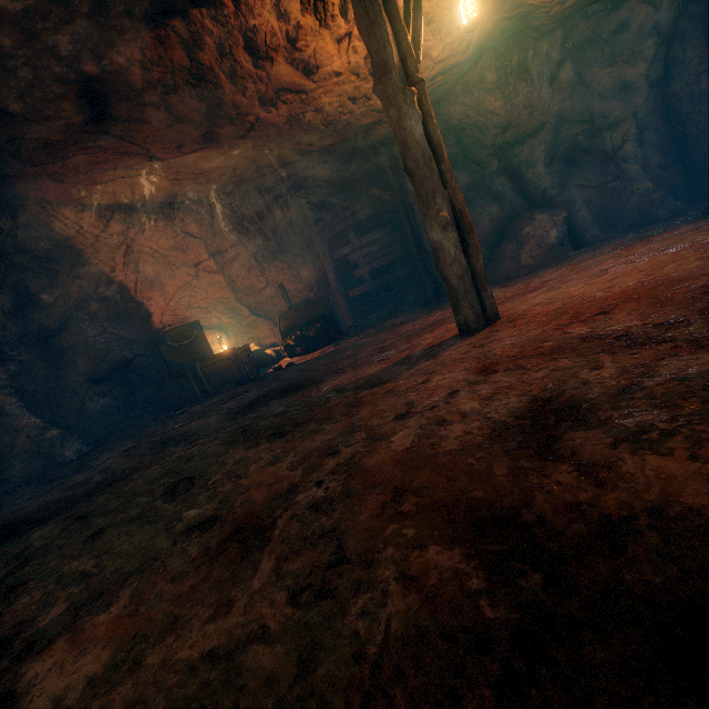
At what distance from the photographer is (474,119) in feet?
29.0

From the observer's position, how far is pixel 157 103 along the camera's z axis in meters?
5.18

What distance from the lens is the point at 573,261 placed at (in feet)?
22.3

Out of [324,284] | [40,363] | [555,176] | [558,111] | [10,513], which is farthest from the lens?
[324,284]

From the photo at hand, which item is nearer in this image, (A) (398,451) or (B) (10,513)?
(A) (398,451)

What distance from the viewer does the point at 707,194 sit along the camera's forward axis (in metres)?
9.50

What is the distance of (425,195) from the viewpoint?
4.09 metres

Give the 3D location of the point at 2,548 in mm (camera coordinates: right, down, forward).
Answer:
(-2791, 1542, 2812)

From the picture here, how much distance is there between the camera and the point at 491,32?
7.01 meters

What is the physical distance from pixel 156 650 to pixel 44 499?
417 centimetres

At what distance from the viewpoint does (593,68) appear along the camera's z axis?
8.78m

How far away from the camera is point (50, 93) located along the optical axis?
4.40 m

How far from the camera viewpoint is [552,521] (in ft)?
3.71

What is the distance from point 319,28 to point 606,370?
6.22 meters

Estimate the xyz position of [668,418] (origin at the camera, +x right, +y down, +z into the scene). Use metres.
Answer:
(1.18, 0.24, 1.33)

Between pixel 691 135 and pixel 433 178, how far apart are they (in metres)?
10.3

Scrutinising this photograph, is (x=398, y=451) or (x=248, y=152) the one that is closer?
(x=398, y=451)

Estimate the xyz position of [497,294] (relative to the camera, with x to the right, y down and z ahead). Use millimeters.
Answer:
(2593, -1091, 6406)

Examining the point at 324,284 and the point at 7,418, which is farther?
the point at 324,284

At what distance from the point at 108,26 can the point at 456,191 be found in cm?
445

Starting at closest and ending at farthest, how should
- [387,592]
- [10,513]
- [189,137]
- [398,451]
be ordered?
[387,592], [398,451], [10,513], [189,137]

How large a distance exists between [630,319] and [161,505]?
3.54 meters

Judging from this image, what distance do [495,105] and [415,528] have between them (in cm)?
1006
